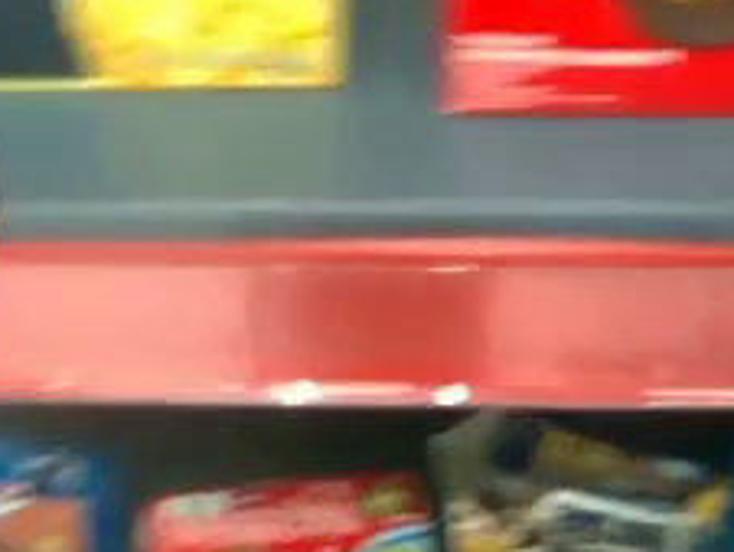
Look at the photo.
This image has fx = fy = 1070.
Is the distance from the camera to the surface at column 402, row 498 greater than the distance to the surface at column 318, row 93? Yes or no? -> Yes.
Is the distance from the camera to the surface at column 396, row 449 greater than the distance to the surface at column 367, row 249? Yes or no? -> Yes.
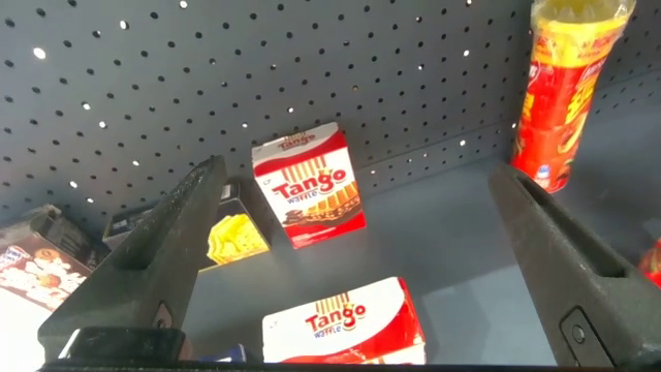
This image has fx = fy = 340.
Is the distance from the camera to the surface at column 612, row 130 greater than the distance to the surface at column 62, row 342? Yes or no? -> Yes.
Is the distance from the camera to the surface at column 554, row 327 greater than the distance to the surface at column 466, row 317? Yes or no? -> No.
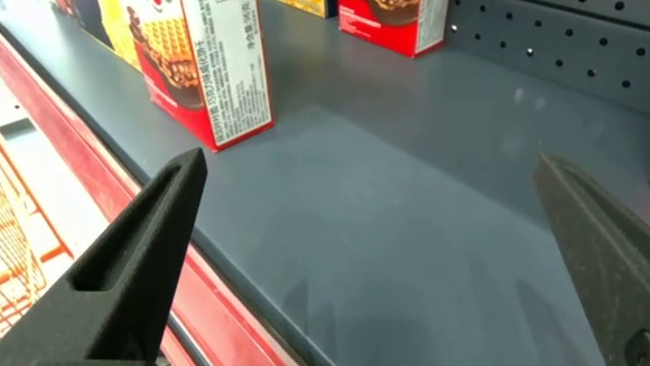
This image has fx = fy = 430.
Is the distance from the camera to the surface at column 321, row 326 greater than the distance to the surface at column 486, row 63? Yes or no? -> No.
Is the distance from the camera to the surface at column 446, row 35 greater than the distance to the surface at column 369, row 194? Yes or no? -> Yes.
